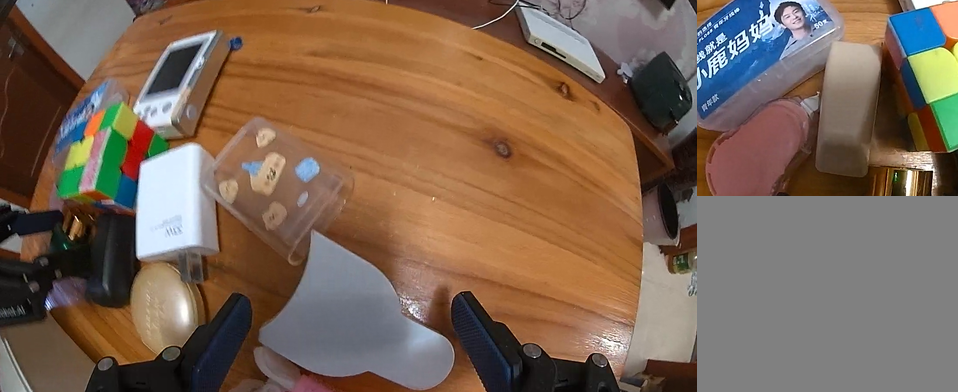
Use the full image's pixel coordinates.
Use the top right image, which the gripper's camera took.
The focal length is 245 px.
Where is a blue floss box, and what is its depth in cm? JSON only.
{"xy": [754, 45], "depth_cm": 10.2}
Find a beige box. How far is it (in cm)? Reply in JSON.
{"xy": [848, 109], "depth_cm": 9.2}
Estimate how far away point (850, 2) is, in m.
0.140
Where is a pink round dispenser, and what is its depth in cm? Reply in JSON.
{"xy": [758, 165], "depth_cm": 11.6}
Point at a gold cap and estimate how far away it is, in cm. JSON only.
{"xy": [901, 187], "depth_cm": 10.1}
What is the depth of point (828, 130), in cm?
9.1
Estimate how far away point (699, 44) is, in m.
0.102
